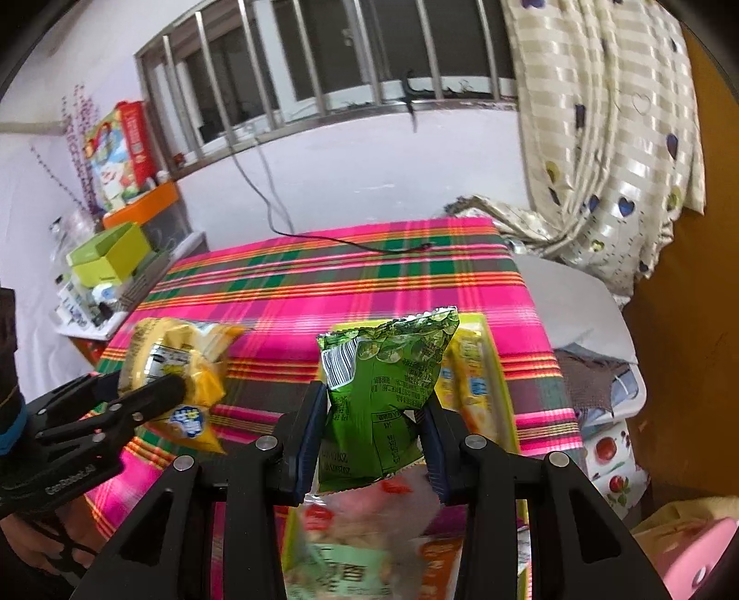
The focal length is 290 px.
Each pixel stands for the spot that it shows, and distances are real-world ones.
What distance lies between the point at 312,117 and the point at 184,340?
0.672 metres

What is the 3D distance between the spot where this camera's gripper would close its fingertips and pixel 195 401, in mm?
105

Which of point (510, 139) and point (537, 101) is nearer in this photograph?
point (537, 101)

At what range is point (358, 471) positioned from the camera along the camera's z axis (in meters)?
0.097

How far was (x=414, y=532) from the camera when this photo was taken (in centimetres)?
13.5

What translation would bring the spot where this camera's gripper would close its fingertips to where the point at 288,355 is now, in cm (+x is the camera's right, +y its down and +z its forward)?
(-9.3, 1.1, 18.5)

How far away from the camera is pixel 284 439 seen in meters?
0.080

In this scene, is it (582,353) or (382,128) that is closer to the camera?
(582,353)

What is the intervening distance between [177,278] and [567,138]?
930mm

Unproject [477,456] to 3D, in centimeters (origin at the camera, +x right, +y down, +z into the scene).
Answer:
(3.0, 4.0, 6.8)

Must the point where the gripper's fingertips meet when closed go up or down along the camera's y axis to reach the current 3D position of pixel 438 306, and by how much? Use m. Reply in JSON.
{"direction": "up", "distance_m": 0.045}

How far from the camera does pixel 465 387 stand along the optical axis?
215 mm

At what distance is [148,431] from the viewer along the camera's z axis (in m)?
0.255

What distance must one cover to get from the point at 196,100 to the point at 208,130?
123 mm

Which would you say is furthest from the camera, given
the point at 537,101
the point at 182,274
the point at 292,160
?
the point at 292,160

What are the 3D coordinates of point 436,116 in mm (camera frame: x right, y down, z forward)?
(156, -453, 524)

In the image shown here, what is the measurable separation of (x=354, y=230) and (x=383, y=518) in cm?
47.7

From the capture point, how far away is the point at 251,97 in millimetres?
564

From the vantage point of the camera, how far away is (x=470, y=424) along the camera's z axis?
0.623ft

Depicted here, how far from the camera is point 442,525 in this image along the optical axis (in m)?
0.127

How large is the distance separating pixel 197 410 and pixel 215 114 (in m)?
0.878

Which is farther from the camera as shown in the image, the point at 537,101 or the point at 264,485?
the point at 537,101

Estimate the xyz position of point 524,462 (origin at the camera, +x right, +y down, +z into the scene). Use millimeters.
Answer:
(47, 45, 69)

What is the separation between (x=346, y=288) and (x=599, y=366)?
0.559 meters

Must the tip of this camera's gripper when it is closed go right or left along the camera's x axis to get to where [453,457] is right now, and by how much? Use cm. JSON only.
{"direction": "right", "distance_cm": 2.4}

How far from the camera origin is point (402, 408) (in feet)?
0.322

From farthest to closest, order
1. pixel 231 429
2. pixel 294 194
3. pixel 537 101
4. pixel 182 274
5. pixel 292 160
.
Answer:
pixel 294 194 > pixel 292 160 > pixel 182 274 > pixel 537 101 > pixel 231 429
